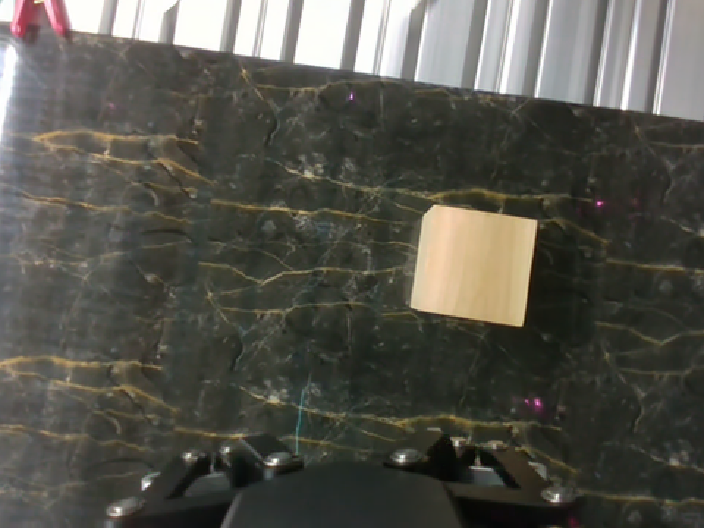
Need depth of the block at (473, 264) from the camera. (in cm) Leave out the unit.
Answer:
37.0
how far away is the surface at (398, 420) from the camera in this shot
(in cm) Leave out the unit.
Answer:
42.4
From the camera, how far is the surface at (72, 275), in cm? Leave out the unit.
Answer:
42.7
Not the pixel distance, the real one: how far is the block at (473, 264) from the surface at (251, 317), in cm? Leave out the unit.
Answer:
14.8
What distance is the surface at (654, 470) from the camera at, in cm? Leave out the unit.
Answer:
42.5
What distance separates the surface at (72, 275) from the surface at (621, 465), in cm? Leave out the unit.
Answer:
37.1
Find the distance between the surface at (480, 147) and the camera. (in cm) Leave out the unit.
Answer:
43.1
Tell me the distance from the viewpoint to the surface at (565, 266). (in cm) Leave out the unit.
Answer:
42.8
